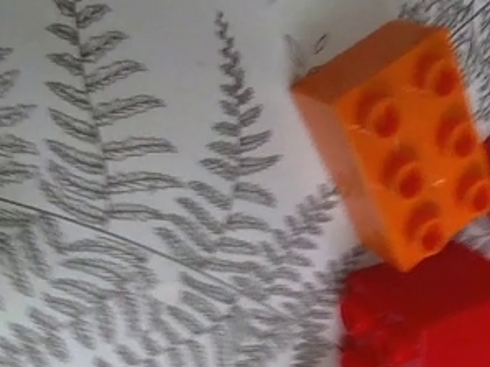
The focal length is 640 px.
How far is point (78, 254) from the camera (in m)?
0.13
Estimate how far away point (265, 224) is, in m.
0.15
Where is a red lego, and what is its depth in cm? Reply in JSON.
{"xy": [438, 333], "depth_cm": 14.6}
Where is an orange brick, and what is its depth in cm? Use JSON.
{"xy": [383, 107], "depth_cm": 13.2}
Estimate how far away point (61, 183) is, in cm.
12.4
